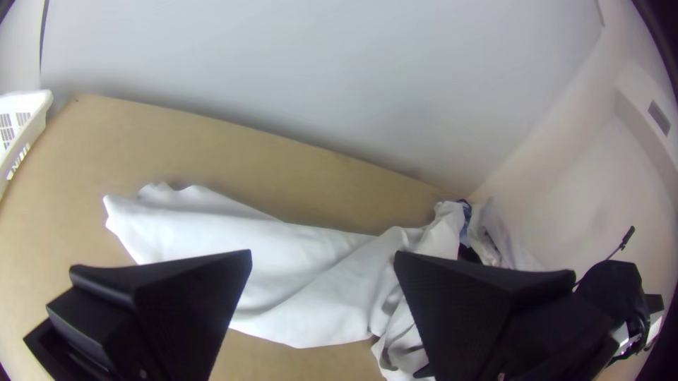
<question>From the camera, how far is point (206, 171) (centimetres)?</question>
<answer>32.0 cm</answer>
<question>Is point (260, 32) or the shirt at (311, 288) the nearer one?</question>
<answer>the shirt at (311, 288)</answer>
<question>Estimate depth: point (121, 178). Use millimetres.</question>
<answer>239 mm</answer>
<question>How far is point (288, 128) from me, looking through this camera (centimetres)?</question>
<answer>64.3 cm</answer>
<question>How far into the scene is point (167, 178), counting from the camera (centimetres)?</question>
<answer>28.0 cm</answer>
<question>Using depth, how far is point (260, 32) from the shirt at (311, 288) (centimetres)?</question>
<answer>50.8 cm</answer>
